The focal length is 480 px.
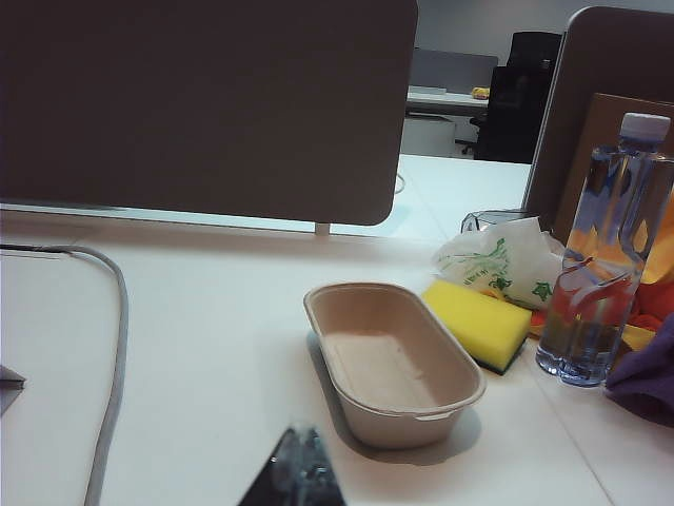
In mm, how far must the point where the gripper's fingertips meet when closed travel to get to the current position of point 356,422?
245

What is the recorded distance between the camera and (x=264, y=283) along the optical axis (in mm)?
565

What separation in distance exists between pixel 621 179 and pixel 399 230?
0.43 m

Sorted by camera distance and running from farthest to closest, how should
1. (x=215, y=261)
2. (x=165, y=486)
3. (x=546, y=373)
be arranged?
1. (x=215, y=261)
2. (x=546, y=373)
3. (x=165, y=486)

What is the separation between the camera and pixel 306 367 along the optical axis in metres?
0.42

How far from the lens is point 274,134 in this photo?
65.7 cm

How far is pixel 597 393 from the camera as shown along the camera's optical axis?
419 millimetres

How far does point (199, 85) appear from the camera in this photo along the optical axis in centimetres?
63.0

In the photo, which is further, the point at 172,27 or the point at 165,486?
the point at 172,27

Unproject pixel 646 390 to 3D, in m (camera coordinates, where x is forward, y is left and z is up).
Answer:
(0.387, -0.244, -0.112)

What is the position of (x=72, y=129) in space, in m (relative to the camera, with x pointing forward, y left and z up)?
(0.651, 0.366, 0.165)

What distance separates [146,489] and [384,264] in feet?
1.36

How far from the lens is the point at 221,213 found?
27.70 inches

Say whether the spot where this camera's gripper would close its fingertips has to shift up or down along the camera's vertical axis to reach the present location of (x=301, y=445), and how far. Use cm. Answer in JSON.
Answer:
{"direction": "down", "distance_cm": 9.8}

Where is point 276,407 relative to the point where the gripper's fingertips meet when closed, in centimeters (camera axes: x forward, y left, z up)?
(27.2, 4.2, -8.2)

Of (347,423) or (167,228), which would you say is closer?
(347,423)

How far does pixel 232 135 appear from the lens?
65.7 cm

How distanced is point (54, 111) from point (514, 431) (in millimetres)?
667

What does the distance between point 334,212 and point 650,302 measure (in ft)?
1.33

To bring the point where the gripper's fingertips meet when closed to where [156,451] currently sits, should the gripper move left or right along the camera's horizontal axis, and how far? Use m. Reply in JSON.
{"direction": "left", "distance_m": 0.115}

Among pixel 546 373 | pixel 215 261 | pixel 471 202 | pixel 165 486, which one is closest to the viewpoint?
pixel 165 486

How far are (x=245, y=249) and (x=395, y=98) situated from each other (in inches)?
11.25

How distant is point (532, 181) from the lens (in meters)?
0.70

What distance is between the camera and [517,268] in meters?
0.50

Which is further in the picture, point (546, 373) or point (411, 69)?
point (411, 69)

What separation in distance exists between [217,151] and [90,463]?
0.45 metres

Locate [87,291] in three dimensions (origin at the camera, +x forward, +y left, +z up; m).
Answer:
(0.511, 0.271, -0.042)
